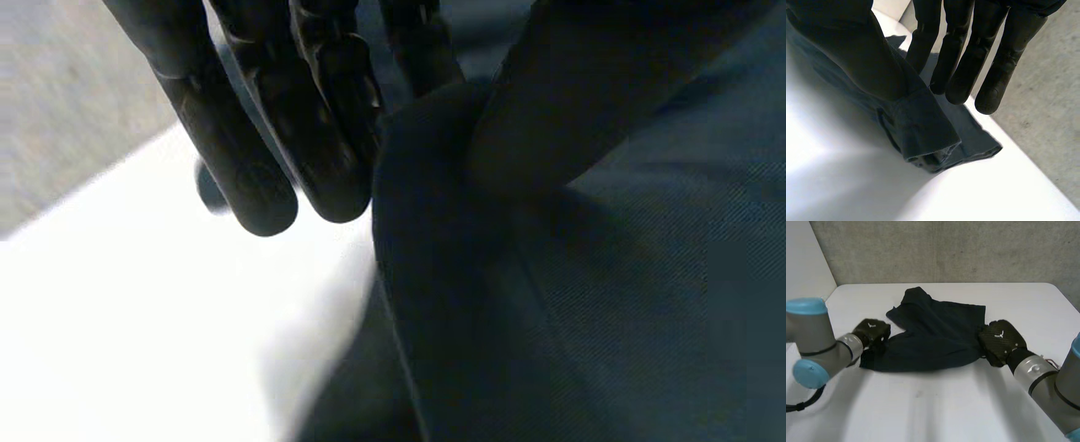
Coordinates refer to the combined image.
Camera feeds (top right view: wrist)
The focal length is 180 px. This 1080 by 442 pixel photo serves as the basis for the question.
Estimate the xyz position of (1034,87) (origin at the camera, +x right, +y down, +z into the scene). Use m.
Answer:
(0.349, -0.073, 0.607)

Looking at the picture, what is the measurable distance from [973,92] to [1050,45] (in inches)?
11.68

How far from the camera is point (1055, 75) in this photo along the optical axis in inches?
22.60

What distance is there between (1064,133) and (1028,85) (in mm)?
186

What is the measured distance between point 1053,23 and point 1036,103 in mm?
260

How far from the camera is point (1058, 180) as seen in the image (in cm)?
57.2

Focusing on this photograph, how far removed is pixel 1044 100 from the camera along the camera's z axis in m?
0.591

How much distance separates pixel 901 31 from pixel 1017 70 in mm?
513

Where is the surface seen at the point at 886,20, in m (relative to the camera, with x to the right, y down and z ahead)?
(-0.199, -0.393, 0.796)

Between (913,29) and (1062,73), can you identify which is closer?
(1062,73)

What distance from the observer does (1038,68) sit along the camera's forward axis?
0.601 m

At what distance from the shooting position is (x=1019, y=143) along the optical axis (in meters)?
0.634

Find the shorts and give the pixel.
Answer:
[923, 128]

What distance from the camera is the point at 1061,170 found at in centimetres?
56.7

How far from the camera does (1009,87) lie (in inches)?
25.75

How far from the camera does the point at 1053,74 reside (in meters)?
0.576

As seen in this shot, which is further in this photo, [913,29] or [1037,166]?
[913,29]
